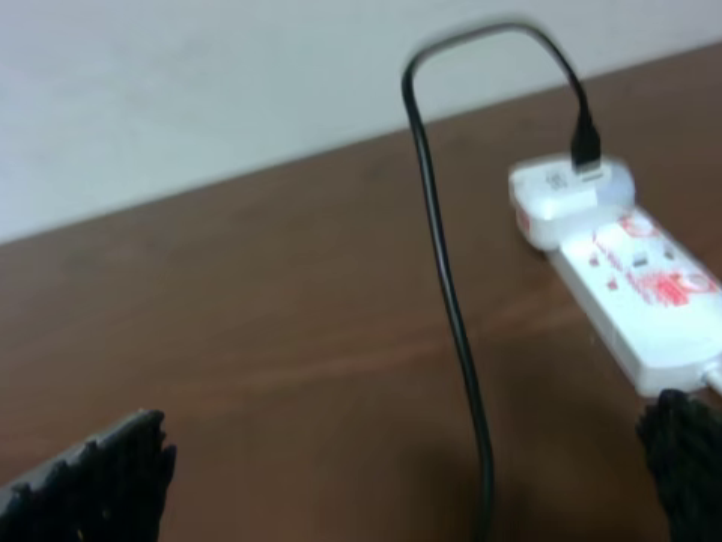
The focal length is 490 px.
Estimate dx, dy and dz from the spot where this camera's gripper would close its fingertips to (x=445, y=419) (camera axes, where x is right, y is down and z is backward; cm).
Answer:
(3.9, 4.3, -15.9)

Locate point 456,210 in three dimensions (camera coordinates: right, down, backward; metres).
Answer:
(0.080, -0.051, -0.403)

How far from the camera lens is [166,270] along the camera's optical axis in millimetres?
457

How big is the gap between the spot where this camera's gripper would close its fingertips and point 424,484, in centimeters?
15.3

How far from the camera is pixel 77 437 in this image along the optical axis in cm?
32.1

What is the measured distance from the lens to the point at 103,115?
0.55 m

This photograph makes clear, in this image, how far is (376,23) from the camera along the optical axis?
0.51m

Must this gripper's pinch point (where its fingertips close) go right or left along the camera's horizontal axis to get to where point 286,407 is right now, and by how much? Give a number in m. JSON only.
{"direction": "left", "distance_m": 0.049}

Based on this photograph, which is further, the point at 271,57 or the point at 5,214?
the point at 5,214

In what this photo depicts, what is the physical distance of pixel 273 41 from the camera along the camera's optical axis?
20.23 inches

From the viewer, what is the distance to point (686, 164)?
365 mm

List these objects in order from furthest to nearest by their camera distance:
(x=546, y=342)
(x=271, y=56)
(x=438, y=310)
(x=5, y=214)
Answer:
1. (x=5, y=214)
2. (x=271, y=56)
3. (x=438, y=310)
4. (x=546, y=342)

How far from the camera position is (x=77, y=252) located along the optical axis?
53.9 centimetres

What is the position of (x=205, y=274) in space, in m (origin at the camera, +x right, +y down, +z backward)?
(-0.134, 0.003, -0.431)

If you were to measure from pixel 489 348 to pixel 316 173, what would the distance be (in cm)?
31.5

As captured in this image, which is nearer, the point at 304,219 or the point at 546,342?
the point at 546,342

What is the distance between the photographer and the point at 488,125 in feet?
1.67

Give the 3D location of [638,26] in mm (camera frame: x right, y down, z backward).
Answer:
(304, -268, -511)

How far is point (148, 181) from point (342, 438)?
461 millimetres

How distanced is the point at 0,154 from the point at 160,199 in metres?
0.18

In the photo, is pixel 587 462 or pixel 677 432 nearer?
pixel 677 432

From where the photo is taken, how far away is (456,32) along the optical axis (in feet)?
1.68

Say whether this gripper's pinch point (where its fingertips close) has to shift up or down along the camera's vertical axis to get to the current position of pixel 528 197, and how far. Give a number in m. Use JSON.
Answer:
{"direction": "up", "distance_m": 0.079}

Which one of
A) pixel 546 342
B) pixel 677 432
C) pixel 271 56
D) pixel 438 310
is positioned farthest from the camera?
pixel 271 56

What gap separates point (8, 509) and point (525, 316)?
0.887ft

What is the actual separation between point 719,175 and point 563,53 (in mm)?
253

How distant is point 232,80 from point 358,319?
1.124 feet
